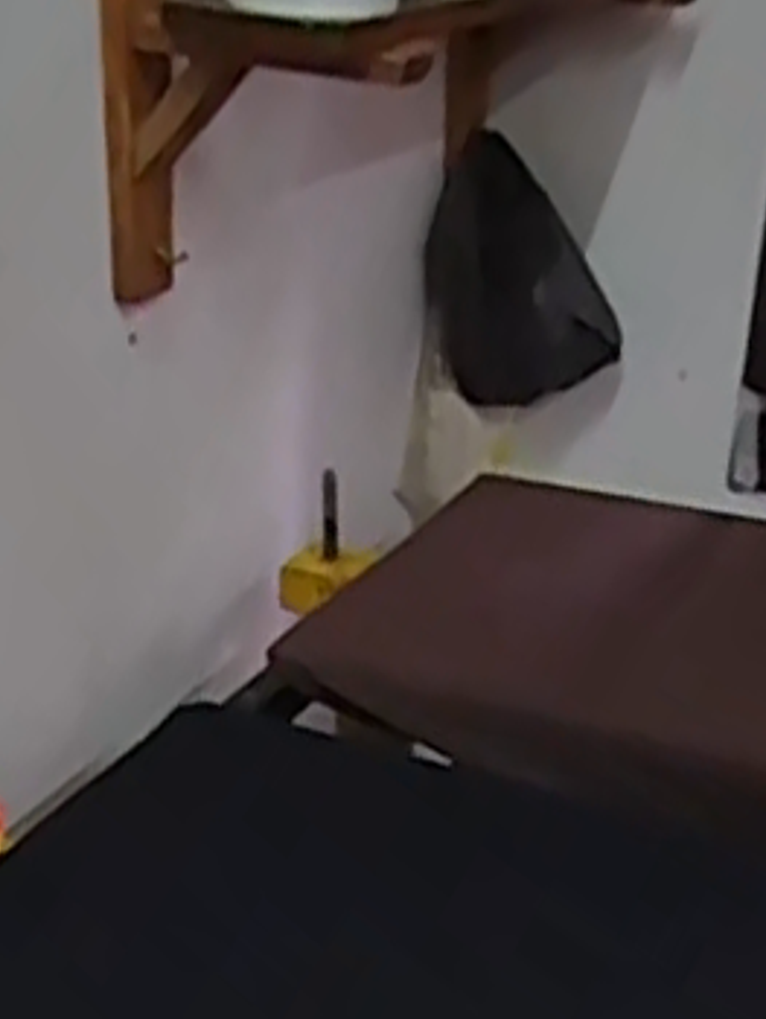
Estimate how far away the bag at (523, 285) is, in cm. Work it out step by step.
Edges: (467, 138), (592, 377)
Physical span ~ 25.1 cm
Apparent span = sqrt((592 - 467)**2 + (377 - 138)**2) = 270 px
Focal length ~ 1650 px
Depth = focal length * physical span / apparent span = 1650 * 25.1 / 270 = 153.4 cm
